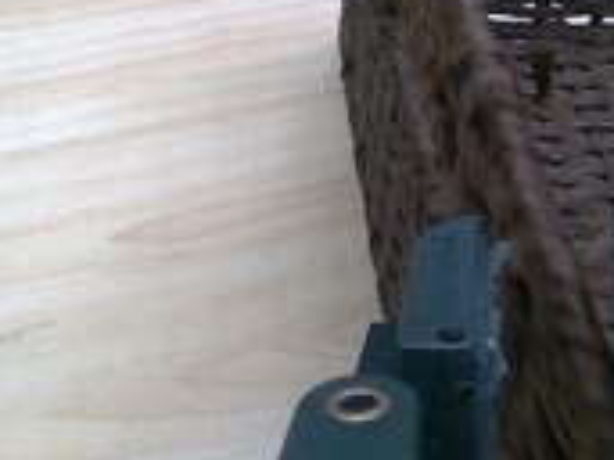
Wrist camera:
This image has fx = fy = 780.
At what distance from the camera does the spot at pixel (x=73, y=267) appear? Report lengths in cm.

The depth is 25.3 cm.

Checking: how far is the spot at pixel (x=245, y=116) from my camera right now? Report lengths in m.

The depth is 0.294 m.

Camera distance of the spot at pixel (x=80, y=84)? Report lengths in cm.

I'd say 30.4 cm.

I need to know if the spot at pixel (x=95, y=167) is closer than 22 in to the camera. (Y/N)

Y

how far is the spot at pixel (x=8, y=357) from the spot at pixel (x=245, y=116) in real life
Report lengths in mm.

Best guess: 113 mm.

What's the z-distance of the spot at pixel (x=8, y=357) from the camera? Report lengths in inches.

9.2 in.

